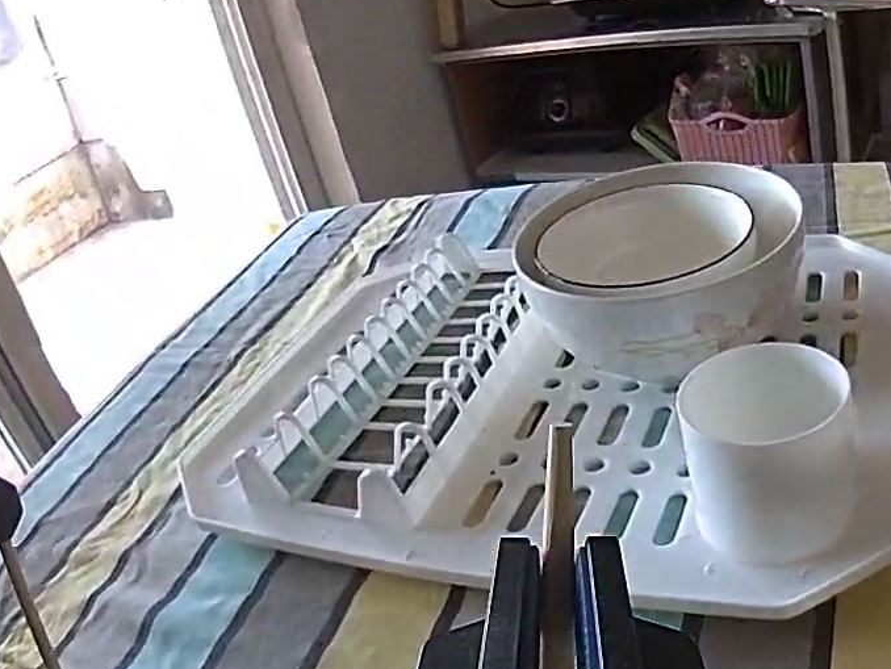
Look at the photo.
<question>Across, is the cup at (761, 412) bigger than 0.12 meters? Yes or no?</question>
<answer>No</answer>
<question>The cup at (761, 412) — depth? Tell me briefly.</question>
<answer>0.316 meters.</answer>
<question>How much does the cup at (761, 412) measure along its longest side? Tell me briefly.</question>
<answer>around 0.088 meters</answer>
